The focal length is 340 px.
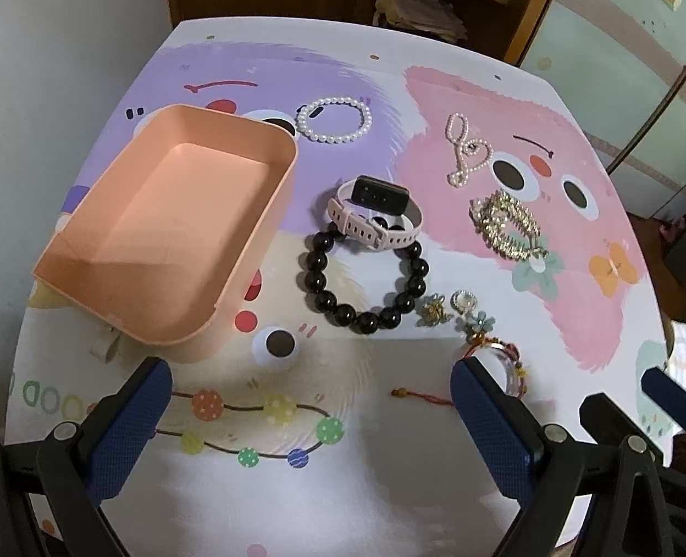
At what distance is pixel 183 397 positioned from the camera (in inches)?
7.25

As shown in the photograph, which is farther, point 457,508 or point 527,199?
point 527,199

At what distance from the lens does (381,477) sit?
18.5cm

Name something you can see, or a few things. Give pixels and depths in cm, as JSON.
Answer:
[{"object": "pink box", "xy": [166, 228], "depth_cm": 22.7}]

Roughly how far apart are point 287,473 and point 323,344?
0.282 feet

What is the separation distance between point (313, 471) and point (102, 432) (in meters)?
0.15

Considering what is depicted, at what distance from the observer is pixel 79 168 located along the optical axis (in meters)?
0.74

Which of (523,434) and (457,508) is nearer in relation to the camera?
(523,434)

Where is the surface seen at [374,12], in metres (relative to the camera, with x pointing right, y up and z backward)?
(0.174, 1.157, -1.146)

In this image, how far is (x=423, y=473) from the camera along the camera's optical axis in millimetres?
190

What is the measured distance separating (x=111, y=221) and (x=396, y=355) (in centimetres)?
23.2

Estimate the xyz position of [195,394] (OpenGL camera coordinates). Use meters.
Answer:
(-0.089, -0.073, -0.187)

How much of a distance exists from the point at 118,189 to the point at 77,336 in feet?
0.38

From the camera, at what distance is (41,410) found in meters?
0.15

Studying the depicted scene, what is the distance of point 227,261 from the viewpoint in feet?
0.74

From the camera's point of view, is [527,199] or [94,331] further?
[527,199]

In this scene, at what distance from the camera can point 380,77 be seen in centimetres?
35.6

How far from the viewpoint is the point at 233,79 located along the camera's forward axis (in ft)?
1.03
